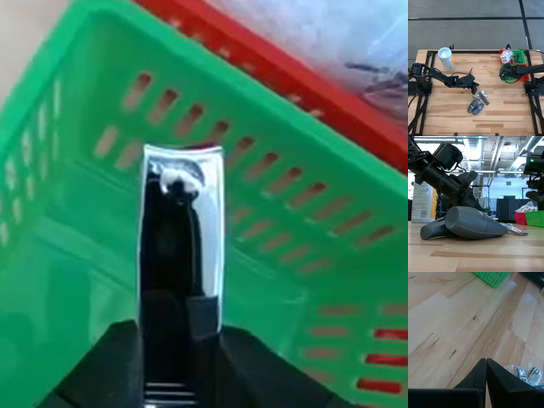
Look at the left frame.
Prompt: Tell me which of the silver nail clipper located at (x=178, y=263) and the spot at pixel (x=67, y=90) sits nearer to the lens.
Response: The silver nail clipper located at (x=178, y=263).

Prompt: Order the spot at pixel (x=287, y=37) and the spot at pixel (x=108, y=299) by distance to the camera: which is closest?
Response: The spot at pixel (x=287, y=37).

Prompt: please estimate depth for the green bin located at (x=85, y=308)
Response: Roughly 15.9 centimeters.

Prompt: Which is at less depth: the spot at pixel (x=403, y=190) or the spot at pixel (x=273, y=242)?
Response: The spot at pixel (x=403, y=190).

